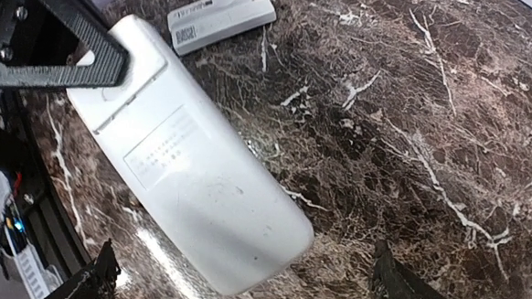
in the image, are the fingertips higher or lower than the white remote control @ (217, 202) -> lower
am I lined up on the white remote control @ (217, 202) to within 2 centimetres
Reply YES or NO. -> YES
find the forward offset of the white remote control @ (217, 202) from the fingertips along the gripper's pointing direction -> 3.6 centimetres
